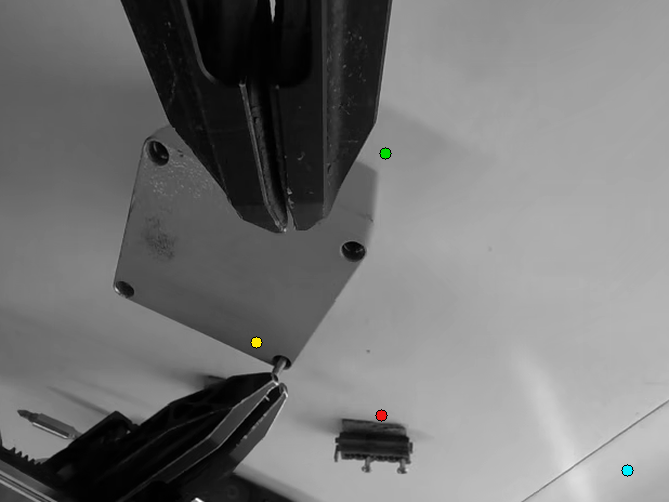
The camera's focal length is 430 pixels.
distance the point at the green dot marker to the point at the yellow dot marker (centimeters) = 9.3
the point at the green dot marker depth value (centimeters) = 17.9
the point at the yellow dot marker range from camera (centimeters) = 16.5
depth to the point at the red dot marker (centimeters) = 27.6
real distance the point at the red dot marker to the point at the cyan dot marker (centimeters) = 16.1
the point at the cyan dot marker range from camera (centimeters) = 27.2
